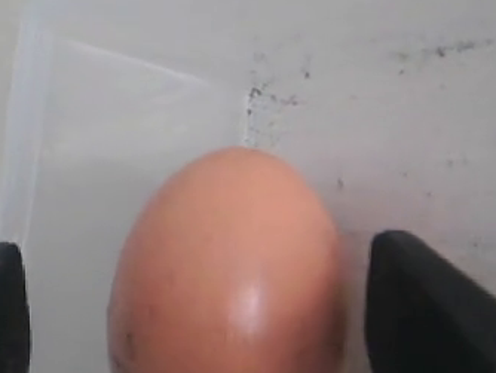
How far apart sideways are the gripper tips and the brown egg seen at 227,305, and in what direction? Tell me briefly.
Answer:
For the brown egg seen at 227,305: 0.5 cm right.
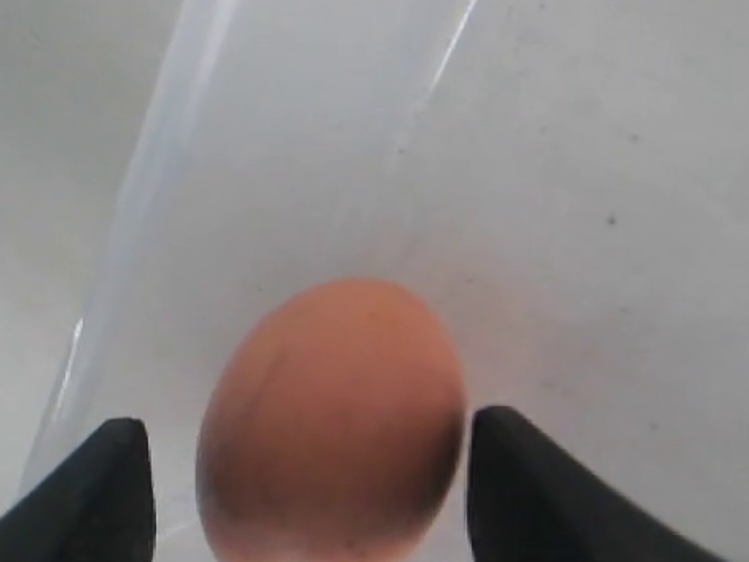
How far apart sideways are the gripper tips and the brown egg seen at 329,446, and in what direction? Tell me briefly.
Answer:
For the brown egg seen at 329,446: 0.3 cm right.
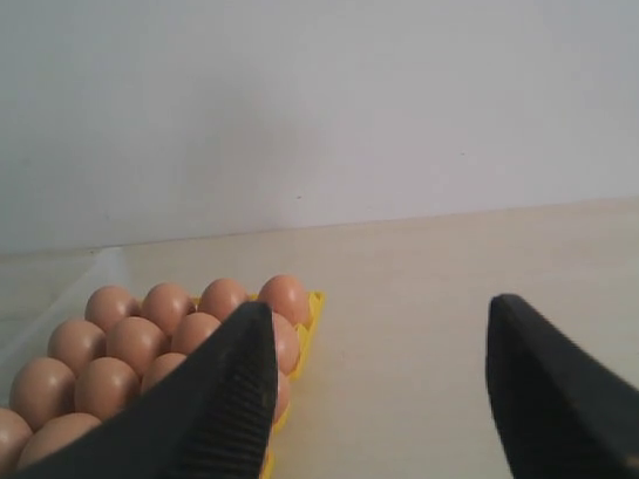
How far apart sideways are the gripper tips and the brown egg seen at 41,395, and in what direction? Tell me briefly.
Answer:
For the brown egg seen at 41,395: 21.2 cm left.
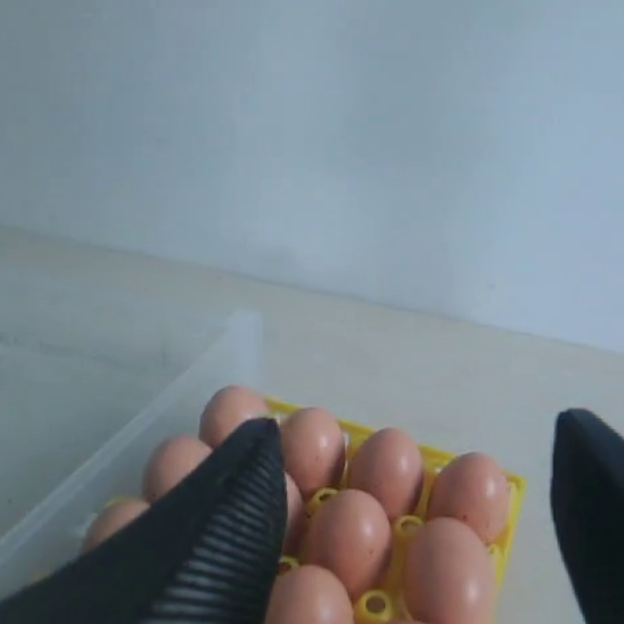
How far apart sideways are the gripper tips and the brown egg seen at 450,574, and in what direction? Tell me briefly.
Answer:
For the brown egg seen at 450,574: 1.9 cm right.
